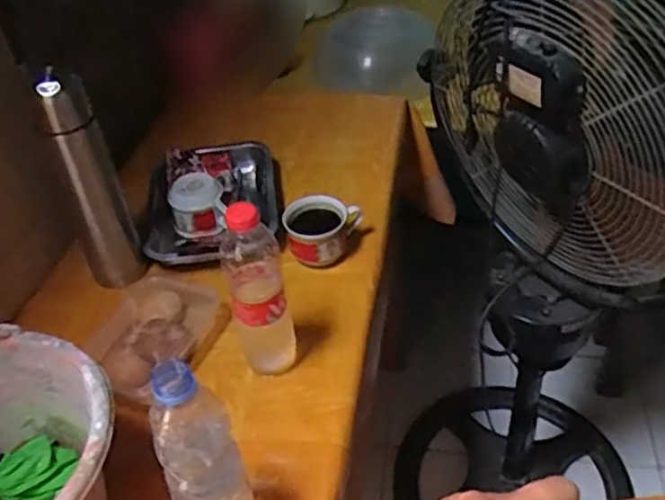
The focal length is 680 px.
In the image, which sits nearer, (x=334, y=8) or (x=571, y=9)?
(x=571, y=9)

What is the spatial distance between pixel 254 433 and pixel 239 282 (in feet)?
0.557

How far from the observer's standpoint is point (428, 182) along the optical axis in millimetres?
1383

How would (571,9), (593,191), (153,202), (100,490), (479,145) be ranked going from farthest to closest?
(153,202), (479,145), (593,191), (571,9), (100,490)

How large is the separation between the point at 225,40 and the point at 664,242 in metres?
0.923

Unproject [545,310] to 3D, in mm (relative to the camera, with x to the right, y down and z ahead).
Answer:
(324, 92, 1024)

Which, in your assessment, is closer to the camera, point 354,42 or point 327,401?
point 327,401

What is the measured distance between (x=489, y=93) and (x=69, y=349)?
59.9cm

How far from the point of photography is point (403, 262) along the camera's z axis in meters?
1.571

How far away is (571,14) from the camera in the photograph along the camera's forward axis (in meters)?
0.716

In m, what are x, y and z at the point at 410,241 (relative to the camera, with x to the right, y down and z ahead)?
(0.177, -0.019, 1.537)

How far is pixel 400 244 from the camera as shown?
5.056 feet

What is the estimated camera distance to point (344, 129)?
1.300m

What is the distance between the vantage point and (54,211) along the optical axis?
109.5cm

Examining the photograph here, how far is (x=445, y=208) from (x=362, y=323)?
0.595 metres

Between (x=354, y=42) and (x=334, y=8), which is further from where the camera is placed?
(x=334, y=8)

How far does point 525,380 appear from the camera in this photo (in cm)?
122.8

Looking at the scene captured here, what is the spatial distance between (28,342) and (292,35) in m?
1.009

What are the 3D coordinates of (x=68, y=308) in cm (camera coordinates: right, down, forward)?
(-38.1, 8.5, 97.4)

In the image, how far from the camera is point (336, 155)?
129.4cm

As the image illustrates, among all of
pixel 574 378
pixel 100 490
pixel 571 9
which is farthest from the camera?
pixel 574 378

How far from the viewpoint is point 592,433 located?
4.891 ft

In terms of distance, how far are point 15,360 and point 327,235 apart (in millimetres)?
408
